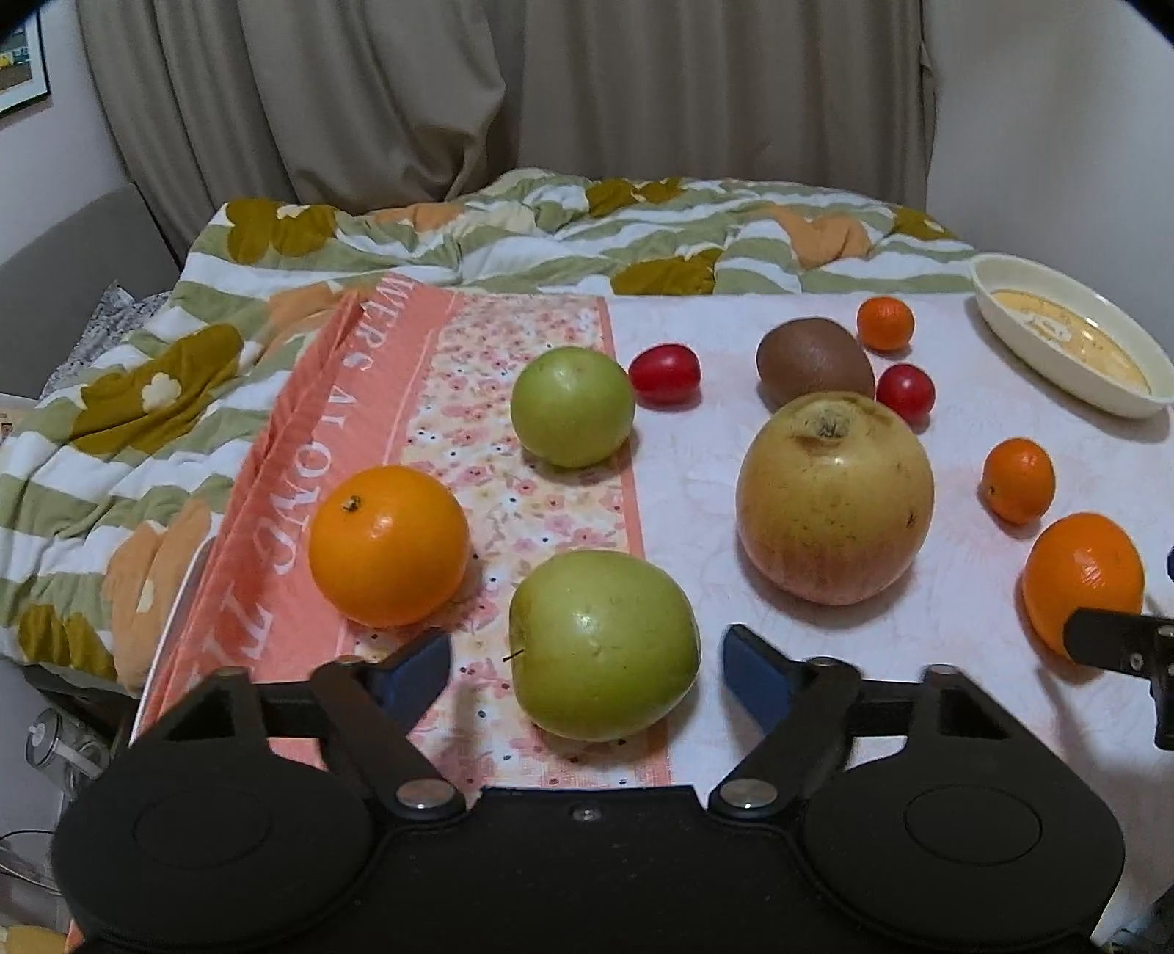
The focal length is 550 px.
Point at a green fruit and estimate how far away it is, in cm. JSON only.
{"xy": [605, 647], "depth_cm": 13.3}
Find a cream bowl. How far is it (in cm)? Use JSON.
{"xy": [992, 269], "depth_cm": 31.8}
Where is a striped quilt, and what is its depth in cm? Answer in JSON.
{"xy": [119, 472], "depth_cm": 57.0}
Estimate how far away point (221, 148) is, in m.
0.95
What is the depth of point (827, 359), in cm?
22.6
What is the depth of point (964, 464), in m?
0.22
